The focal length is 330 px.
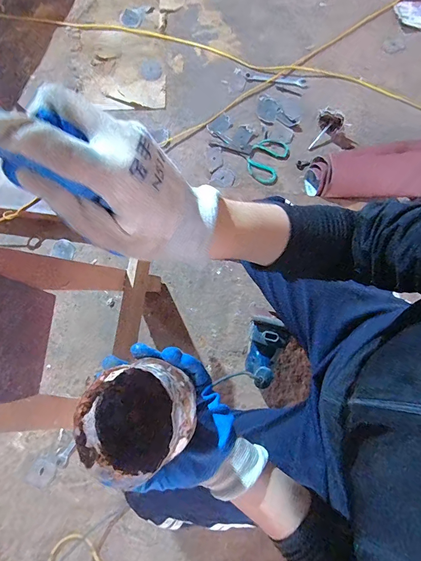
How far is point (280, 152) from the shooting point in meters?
0.967

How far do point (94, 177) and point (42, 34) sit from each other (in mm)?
1340

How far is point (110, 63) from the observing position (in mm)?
1046

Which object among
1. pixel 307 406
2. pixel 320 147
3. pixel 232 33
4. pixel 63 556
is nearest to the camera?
pixel 307 406

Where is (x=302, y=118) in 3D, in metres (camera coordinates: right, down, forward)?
(0.270, -0.479, 0.982)

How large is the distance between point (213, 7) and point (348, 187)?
0.737 metres

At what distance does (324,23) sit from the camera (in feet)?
3.581

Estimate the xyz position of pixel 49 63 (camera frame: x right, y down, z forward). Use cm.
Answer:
(-50.5, -68.3, 104.5)

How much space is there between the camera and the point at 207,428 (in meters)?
0.320

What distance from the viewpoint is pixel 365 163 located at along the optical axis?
91.9cm

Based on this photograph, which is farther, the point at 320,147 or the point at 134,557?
the point at 320,147

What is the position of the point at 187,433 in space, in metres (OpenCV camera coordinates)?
(-0.020, 0.133, 0.288)

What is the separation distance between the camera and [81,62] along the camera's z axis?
1047 millimetres

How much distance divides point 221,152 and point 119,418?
83.2 cm

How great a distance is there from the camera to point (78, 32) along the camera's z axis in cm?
106.6

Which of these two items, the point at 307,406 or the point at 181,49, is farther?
the point at 181,49

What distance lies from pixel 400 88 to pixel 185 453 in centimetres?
118.9

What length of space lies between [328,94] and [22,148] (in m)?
1.066

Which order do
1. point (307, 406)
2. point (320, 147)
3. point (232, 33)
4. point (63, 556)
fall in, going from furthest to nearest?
point (232, 33), point (320, 147), point (63, 556), point (307, 406)

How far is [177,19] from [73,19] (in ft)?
1.106

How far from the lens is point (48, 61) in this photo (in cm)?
104.4

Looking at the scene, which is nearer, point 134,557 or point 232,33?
point 134,557

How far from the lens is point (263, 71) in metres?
1.039
